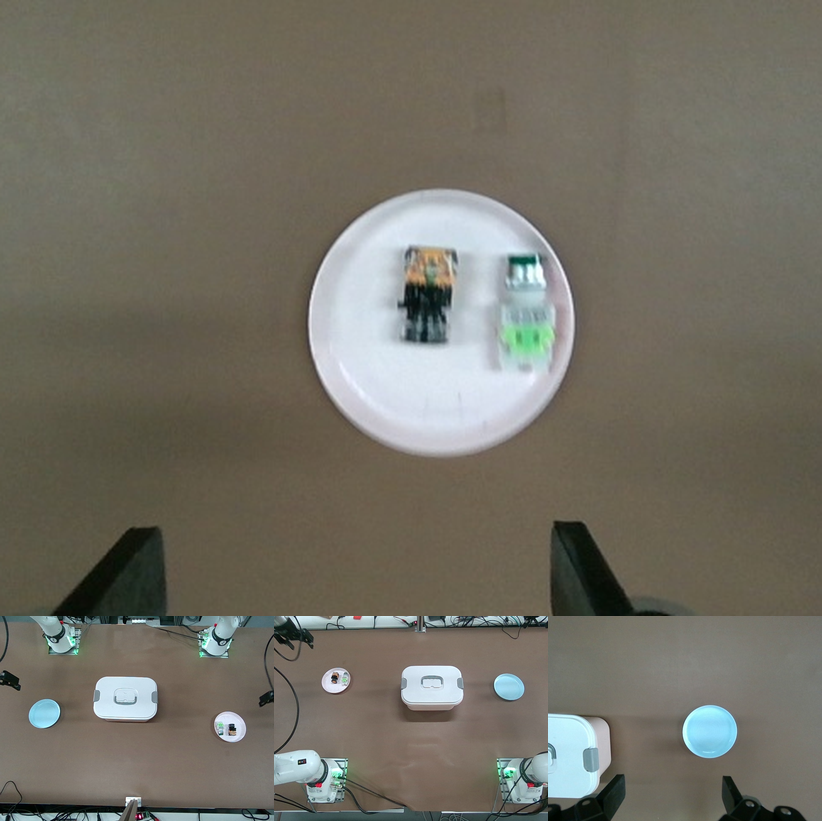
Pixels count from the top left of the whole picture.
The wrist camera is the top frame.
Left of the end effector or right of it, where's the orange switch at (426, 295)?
Right.

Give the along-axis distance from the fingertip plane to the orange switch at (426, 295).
~28.8 cm.

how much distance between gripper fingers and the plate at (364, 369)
~30.8 cm.

